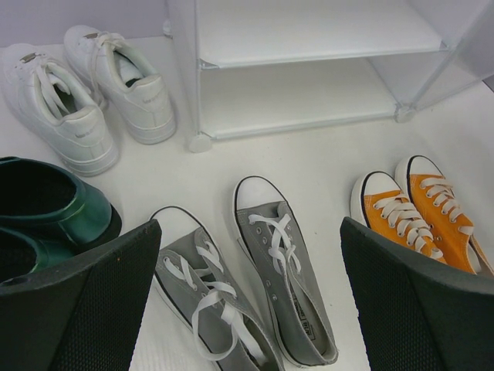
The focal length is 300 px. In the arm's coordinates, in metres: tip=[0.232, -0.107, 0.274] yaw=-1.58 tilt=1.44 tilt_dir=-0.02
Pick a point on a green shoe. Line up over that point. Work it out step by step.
Green shoe: pixel (47, 204)
Where the gripper would land: (226, 302)
Error right in the picture ≈ -0.230 m
Error up in the picture ≈ 0.120 m
Picture right, in the arm's axes = (cos(yaw), sin(yaw)) = (cos(-1.58), sin(-1.58)) = (-0.009, -1.000)
Picture up, in the arm's axes = (-sin(yaw), cos(yaw)) = (1.000, -0.009)
Move = error right × picture right + error up × picture up = -0.230 × (-0.009, -1.000) + 0.120 × (1.000, -0.009) = (0.122, 0.229) m
Target = tip + move = (0.232, -0.107) + (0.122, 0.229) = (0.354, 0.122) m
Distance to move = √(0.122² + 0.229²) = 0.259 m
Lined up to begin with (within 0.02 m)? 0.259 ≥ 0.02, so no
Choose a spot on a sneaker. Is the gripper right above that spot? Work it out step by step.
Sneaker: pixel (105, 61)
Where the gripper would land: (226, 302)
Error right in the picture ≈ -0.190 m
Error up in the picture ≈ 0.318 m
Picture right, in the arm's axes = (cos(yaw), sin(yaw)) = (cos(-1.58), sin(-1.58)) = (-0.009, -1.000)
Picture up, in the arm's axes = (-sin(yaw), cos(yaw)) = (1.000, -0.009)
Move = error right × picture right + error up × picture up = -0.190 × (-0.009, -1.000) + 0.318 × (1.000, -0.009) = (0.320, 0.187) m
Target = tip + move = (0.232, -0.107) + (0.320, 0.187) = (0.552, 0.080) m
Distance to move = √(0.320² + 0.187²) = 0.371 m
Lined up (within 0.02 m)? 0.371 ≥ 0.02, so no
